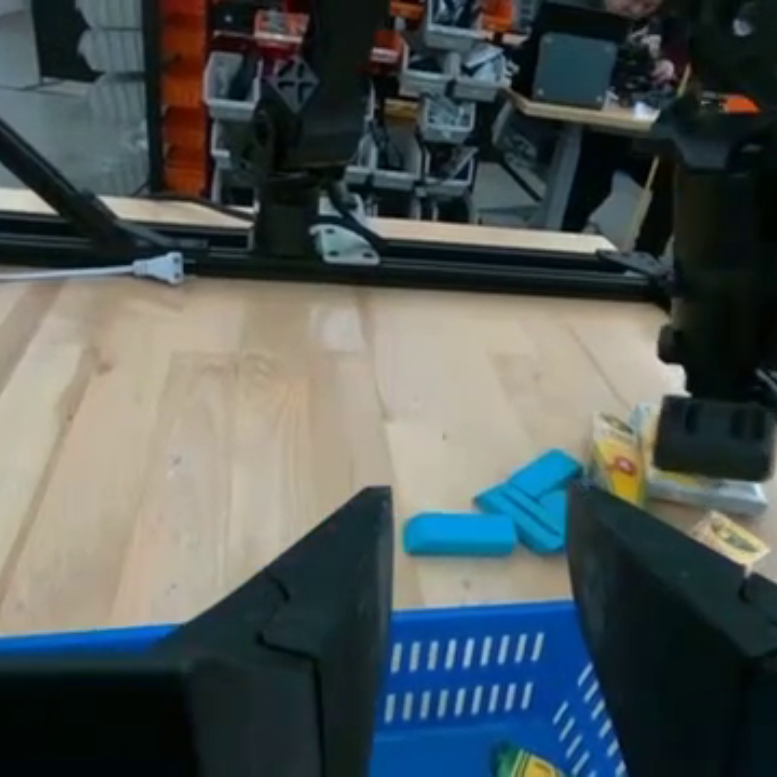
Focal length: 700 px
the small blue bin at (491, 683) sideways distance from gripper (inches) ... 0.8 to the right
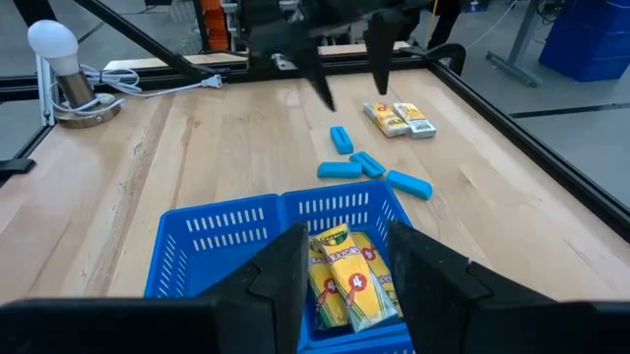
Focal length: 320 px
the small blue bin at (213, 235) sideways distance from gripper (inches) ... 4.6 to the left
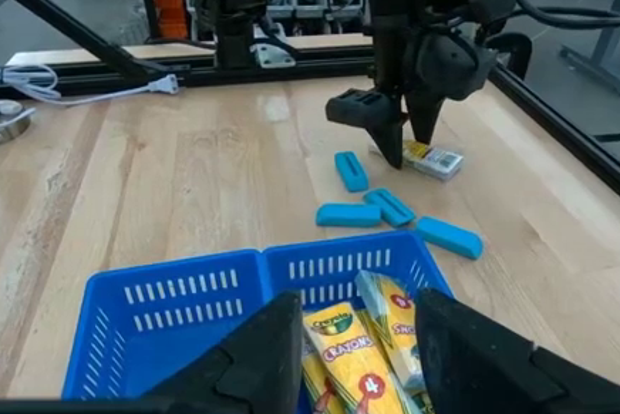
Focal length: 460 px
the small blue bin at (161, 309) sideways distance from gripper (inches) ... 4.6 to the left
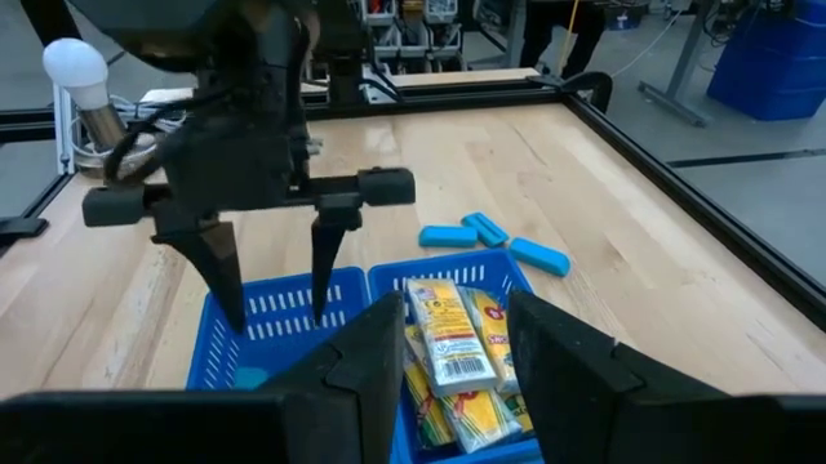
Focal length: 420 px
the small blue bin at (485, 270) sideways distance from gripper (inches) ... 1.9 to the right
